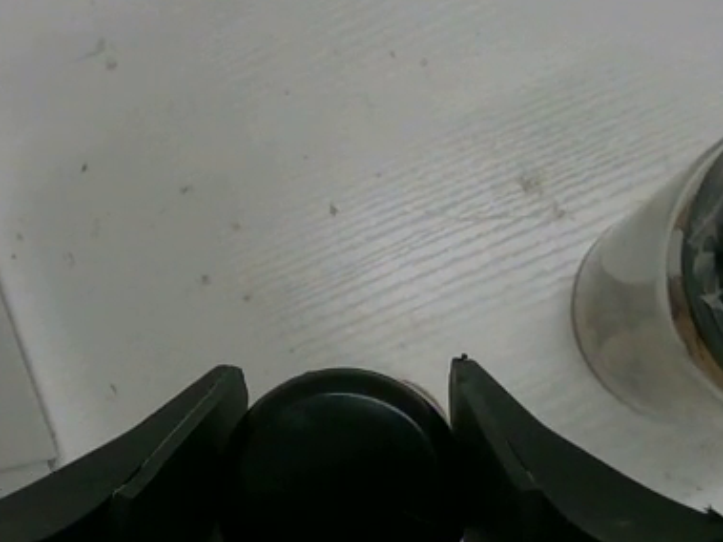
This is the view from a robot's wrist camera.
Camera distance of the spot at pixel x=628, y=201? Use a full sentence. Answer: The spot at pixel x=628, y=201 is at a depth of 228 mm.
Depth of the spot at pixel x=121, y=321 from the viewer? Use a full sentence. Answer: Relative to the camera, the spot at pixel x=121, y=321 sits at a depth of 235 mm.
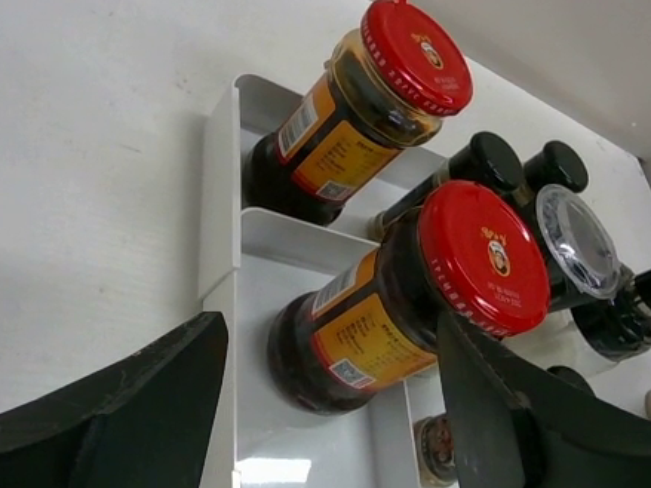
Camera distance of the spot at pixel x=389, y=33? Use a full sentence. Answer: The spot at pixel x=389, y=33 is at a depth of 261 mm.
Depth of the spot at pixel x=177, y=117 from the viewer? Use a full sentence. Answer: Relative to the camera, the spot at pixel x=177, y=117 sits at a depth of 353 mm.
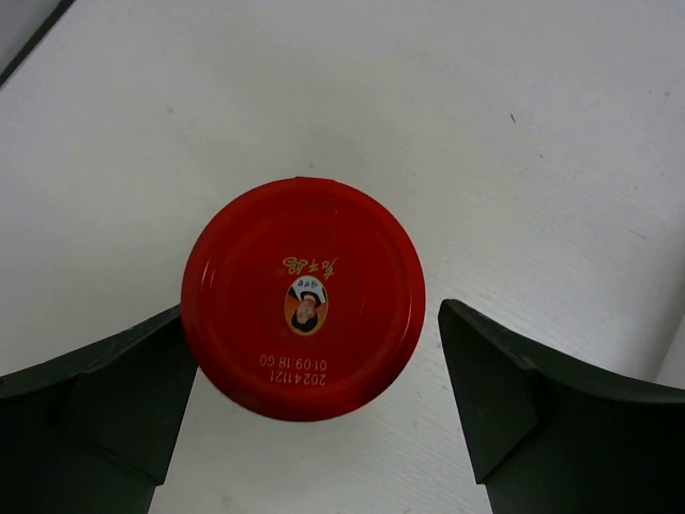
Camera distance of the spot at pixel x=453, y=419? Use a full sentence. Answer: The spot at pixel x=453, y=419 is at a depth of 233 mm.
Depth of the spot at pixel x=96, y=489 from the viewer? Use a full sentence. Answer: Relative to the camera, the spot at pixel x=96, y=489 sits at a depth of 85 mm.
